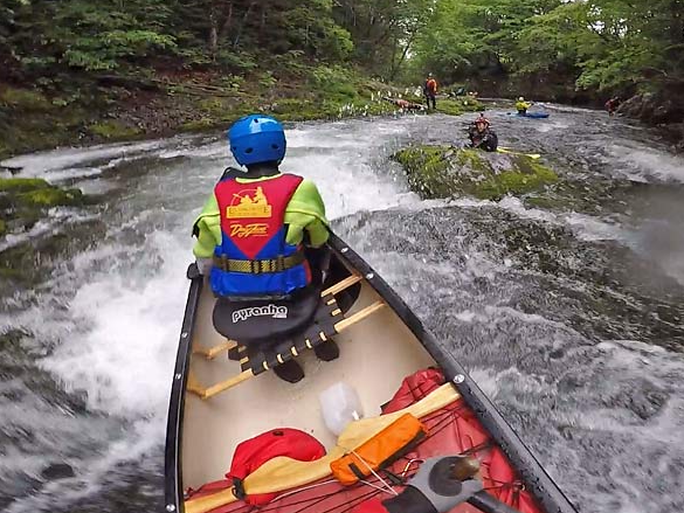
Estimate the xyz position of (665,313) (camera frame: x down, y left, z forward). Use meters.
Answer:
(0.46, -2.61, 4.56)

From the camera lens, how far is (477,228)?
625cm

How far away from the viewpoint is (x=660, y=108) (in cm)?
1252

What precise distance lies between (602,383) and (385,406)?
1883 millimetres

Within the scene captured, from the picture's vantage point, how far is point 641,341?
4.18 m

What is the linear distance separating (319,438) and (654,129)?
12218 mm

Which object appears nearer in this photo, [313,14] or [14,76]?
[14,76]

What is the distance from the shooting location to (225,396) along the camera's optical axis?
3046 mm

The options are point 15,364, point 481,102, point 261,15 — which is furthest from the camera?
point 481,102

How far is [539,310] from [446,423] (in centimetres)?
277

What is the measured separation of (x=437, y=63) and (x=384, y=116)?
14912mm

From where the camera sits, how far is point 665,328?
14.3ft

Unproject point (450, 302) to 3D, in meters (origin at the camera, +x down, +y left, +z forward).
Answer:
(0.39, -0.92, 4.83)

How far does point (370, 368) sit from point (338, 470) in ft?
3.72

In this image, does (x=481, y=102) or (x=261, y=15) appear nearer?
(x=261, y=15)

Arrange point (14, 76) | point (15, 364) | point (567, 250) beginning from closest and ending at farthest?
point (15, 364) → point (567, 250) → point (14, 76)

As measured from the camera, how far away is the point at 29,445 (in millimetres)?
3375

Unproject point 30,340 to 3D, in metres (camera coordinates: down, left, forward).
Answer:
(0.65, 2.41, 4.46)

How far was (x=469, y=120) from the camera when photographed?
14213mm

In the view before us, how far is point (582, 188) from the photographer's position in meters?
7.73

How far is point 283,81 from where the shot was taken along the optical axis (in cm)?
1541

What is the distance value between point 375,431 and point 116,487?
170cm

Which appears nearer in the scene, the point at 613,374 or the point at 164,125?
the point at 613,374
